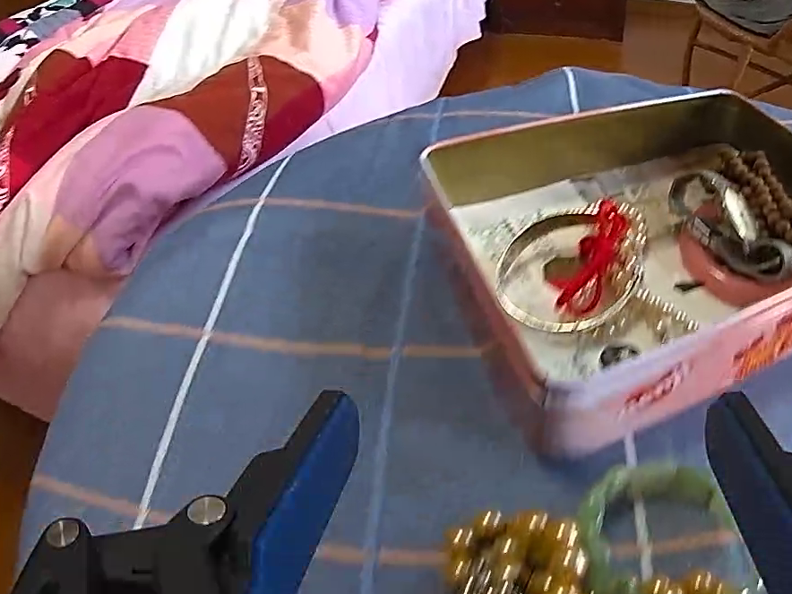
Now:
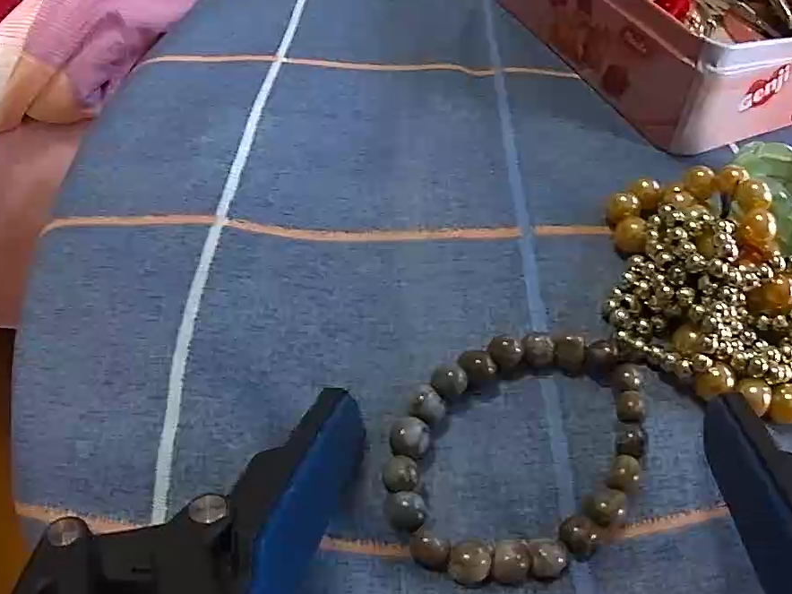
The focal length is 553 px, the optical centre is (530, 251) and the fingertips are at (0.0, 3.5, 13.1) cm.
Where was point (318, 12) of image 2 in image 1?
[250, 270]
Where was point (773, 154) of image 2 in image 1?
[646, 471]
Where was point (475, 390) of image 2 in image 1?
out of view
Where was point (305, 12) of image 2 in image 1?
[237, 271]
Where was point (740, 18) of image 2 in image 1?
[694, 239]
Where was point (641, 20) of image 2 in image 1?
[506, 339]
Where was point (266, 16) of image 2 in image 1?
[205, 276]
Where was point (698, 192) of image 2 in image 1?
[518, 546]
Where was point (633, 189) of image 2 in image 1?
[475, 522]
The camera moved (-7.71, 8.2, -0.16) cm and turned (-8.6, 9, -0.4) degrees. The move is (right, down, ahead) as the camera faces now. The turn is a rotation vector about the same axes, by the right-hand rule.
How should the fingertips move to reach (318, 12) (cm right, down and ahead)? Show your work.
Match in image 1: (250, 270)
Lens distortion: noticeable, but triangulation still works here
With the camera's turn undone = (250, 270) rotated by (8.6, -9, 0.4) degrees = (128, 182)
Shift in x = 128 - 318 = -190 px
Pixels from centre = 128 - 530 = -402 px
Depth = (focal length · move right - pixels from centre · move ahead) / shift = (553 · (-7.71) - (-402) · (-0.16)) / (-190) = (-4263.63 - 64.32) / (-190) = -4327.95 / (-190) = 22.8 cm
Right of the camera ≈ -9.9 cm
Down from the camera ≈ -11.2 cm
Offset = (right, down, depth) - fingertips = (-9.9, -11.2, 22.8) - (0.0, 3.5, 13.1) = (-9.9, -14.7, 9.7) cm
Between the fingers? no
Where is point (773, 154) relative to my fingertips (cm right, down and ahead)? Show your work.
Match in image 1: (646, 471)
Lens distortion: too large to triangulate
Depth by eye ≈ 18.4 cm
Right of the camera ≈ 8.8 cm
Down from the camera ≈ -3.5 cm
Offset = (right, down, depth) - fingertips = (8.8, -3.5, 18.4) - (0.0, 3.5, 13.1) = (8.8, -7.0, 5.3) cm
Between the fingers? no
